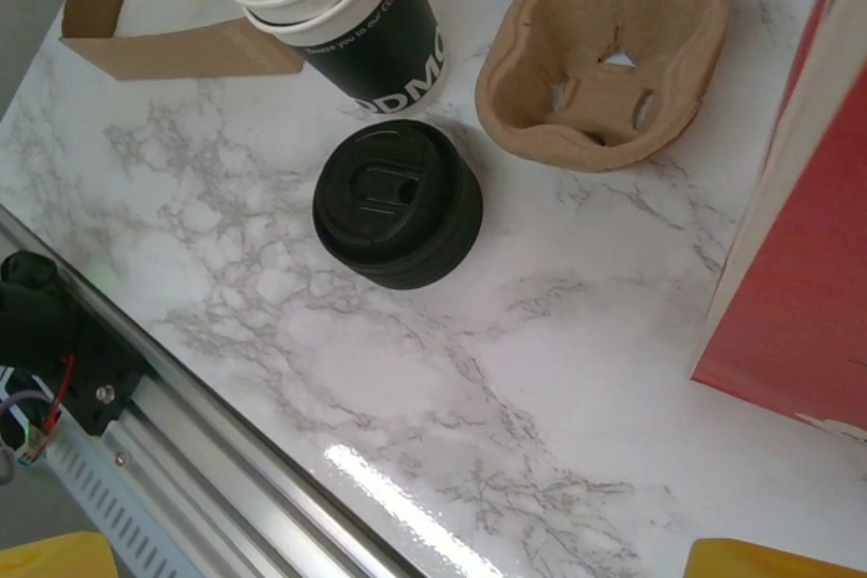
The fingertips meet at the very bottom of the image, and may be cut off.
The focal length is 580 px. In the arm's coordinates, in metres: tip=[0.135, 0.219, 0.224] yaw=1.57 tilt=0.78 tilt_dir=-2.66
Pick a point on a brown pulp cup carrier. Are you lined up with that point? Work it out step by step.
Brown pulp cup carrier: at (558, 105)
Going straight down, the gripper lands at: (584, 510)
Gap right in the picture ≈ 0.004 m
Gap up in the picture ≈ 0.217 m
Picture right, in the arm's axes = (cos(yaw), sin(yaw)) = (cos(1.57), sin(1.57)) = (0.001, 1.000)
Picture up, in the arm's axes = (-sin(yaw), cos(yaw)) = (-1.000, 0.001)
Move = gap right × picture right + gap up × picture up = 0.004 × (0.001, 1.000) + 0.217 × (-1.000, 0.001) = (-0.217, 0.004) m
New position = tip + move = (0.135, 0.219) + (-0.217, 0.004) = (-0.082, 0.223) m
Length of the move = √((-0.217)² + 0.004²) = 0.217 m
Lined up (within 0.02 m)? 0.217 ≥ 0.02, so no
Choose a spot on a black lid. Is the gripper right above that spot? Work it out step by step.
Black lid: at (398, 197)
Going straight down, the gripper lands at: (584, 510)
Gap right in the picture ≈ -0.075 m
Gap up in the picture ≈ 0.158 m
Picture right, in the arm's axes = (cos(yaw), sin(yaw)) = (cos(1.57), sin(1.57)) = (0.001, 1.000)
Picture up, in the arm's axes = (-sin(yaw), cos(yaw)) = (-1.000, 0.001)
Move = gap right × picture right + gap up × picture up = -0.075 × (0.001, 1.000) + 0.158 × (-1.000, 0.001) = (-0.158, -0.075) m
New position = tip + move = (0.135, 0.219) + (-0.158, -0.075) = (-0.023, 0.144) m
Length of the move = √((-0.158)² + (-0.075)²) = 0.175 m
Lined up (within 0.02 m)? 0.175 ≥ 0.02, so no
